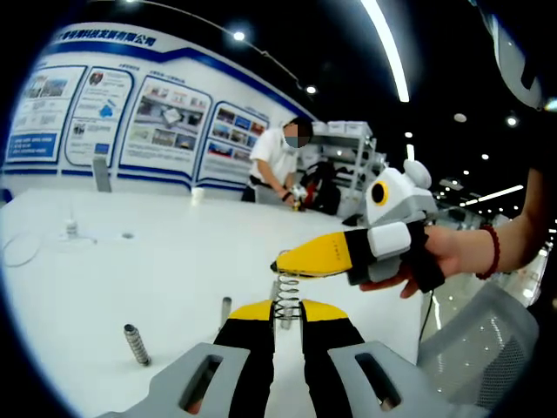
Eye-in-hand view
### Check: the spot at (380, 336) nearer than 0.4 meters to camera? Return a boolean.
true

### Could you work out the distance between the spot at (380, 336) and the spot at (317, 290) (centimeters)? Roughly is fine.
Roughly 17 centimeters in a straight line.

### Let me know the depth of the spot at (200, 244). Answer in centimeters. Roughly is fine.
45 centimeters or so.

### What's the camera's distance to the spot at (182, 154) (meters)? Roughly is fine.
It's 1.88 meters away.

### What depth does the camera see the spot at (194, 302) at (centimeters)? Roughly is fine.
About 23 centimeters.

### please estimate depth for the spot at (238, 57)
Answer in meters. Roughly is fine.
I'd say 1.87 meters.

